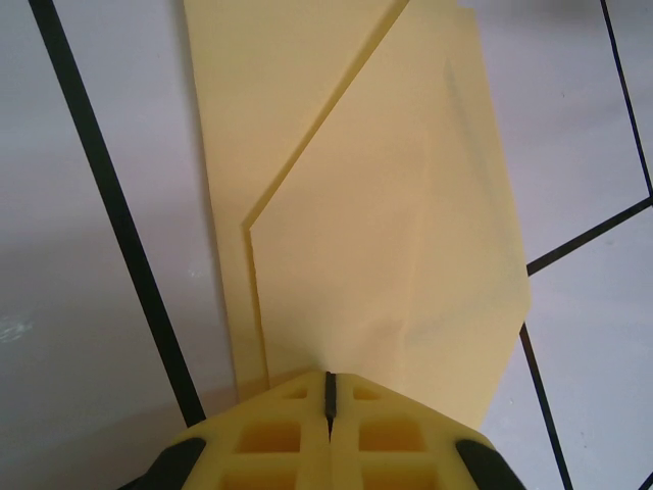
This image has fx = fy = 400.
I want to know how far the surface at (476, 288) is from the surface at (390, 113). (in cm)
Just about 5.8 cm.
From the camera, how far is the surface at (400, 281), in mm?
Roughly 109 mm.
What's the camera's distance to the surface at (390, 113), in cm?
Around 11.2 cm.
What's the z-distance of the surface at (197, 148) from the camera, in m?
Close to 0.088 m.
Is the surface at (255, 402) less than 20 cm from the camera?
Yes
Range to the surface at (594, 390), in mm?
Estimated at 146 mm.
